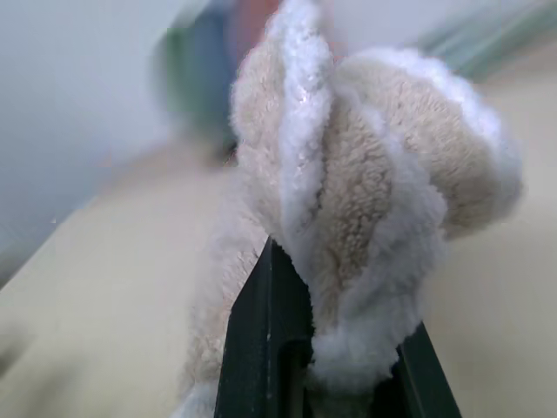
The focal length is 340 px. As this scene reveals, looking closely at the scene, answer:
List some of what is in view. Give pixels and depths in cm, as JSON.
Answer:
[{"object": "towel", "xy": [365, 218], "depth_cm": 5.6}]

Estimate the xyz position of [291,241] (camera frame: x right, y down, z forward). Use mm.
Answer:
(3, 6, 62)

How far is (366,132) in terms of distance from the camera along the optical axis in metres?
0.06

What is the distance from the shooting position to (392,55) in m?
0.10

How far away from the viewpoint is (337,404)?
5.8 centimetres

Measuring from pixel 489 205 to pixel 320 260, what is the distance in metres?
0.04

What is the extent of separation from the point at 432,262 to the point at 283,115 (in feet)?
0.12

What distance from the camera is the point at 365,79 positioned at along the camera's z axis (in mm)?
89

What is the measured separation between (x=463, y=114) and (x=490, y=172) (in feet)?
0.05

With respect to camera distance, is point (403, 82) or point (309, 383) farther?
point (403, 82)

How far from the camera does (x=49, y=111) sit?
84.1cm

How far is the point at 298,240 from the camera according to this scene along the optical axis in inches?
2.39

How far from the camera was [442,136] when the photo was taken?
75mm

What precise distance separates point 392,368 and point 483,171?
45 mm

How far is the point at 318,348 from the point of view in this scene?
5.6cm

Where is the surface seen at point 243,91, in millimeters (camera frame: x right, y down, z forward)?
(-7, -25, 73)

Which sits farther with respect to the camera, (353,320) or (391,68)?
(391,68)
